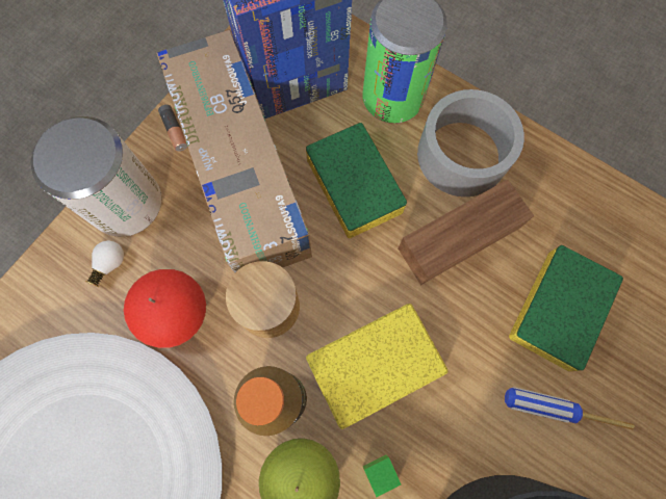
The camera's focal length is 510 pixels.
The battery near (173, 128) to the screwdriver near (553, 408), how far, in centimetres? Format: JSON
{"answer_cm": 45}
Give me the depth of the bulb near (105, 260). Answer in centimetres. Format: JSON
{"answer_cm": 48}
What's farther from the viewpoint: the battery near (173, 128) or the spot at (417, 357)? Format: JSON
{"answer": "battery near (173, 128)"}
Find the distance between the sponge near (566, 309) and the camera. Answer in centimetres. Format: JSON
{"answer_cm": 47}
Estimate how far from the lens the screwdriver near (553, 408) is. Answer in centimetres. Format: JSON
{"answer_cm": 45}
Is the spot at (105, 172) less than 24 cm out from the lens? Format: JSON
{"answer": false}
At what distance from the camera does the spot at (136, 430) appear, in centimetres? Format: JSON
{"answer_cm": 46}
